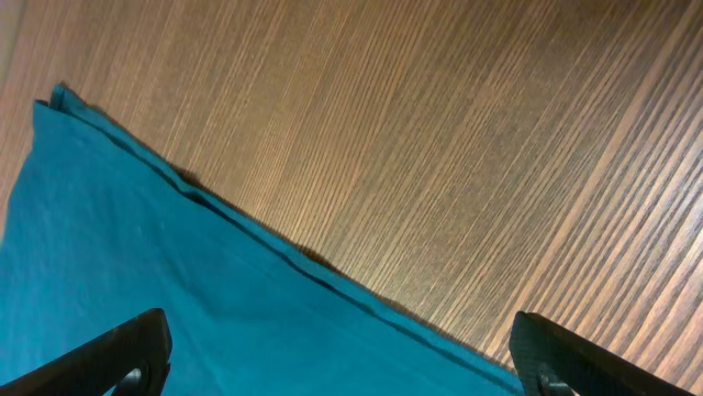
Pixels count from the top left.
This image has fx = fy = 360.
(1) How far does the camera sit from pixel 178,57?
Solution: about 0.285 m
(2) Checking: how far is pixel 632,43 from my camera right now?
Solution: about 0.187 m
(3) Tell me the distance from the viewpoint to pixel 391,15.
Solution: about 0.228 m
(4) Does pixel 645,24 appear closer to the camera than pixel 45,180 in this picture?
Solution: yes
